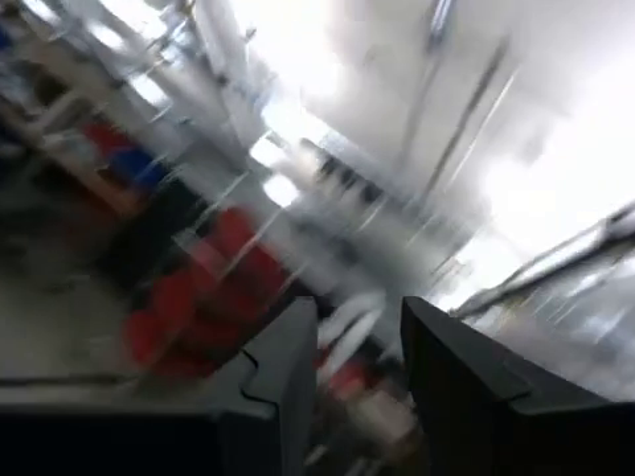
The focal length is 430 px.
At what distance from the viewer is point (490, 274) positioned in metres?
3.437

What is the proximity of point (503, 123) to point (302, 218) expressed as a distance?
215.4 cm

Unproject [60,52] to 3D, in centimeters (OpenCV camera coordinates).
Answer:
(-209.0, -151.2, 350.2)

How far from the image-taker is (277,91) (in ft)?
12.390

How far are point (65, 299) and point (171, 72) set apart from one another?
7.110 ft

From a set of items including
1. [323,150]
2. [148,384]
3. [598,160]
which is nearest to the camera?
[598,160]

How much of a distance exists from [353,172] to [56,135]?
2395mm

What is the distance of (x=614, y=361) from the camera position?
2946 millimetres

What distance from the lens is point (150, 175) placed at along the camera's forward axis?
3.887 m

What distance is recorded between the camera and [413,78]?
8.670ft

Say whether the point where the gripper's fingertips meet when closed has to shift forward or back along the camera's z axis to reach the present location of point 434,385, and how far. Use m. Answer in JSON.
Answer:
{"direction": "back", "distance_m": 0.025}

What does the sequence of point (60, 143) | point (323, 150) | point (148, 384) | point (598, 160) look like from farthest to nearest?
point (323, 150), point (60, 143), point (148, 384), point (598, 160)

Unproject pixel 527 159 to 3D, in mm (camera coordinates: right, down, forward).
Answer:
(1245, -467, 2508)

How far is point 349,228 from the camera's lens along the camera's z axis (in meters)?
4.108

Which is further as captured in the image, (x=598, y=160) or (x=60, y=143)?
(x=60, y=143)

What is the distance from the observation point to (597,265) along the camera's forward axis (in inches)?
77.49

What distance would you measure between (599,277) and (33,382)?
3.665 m

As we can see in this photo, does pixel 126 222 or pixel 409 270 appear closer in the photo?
pixel 126 222

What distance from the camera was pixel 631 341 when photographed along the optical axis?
2921 millimetres

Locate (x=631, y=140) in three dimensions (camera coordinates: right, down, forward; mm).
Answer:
(1471, -455, 1958)

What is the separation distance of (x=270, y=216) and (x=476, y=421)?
4.106 m

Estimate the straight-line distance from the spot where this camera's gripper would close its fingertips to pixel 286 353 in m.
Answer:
0.039

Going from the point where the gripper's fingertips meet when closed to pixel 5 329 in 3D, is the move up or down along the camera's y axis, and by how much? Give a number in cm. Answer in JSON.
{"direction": "down", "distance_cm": 54.3}

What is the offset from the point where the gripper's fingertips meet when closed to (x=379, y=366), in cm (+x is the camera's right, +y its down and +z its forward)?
(51.4, 107.9, 352.2)

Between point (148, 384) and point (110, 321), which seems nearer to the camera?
point (148, 384)

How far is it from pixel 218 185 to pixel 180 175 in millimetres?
360

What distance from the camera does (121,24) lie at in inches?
149.75
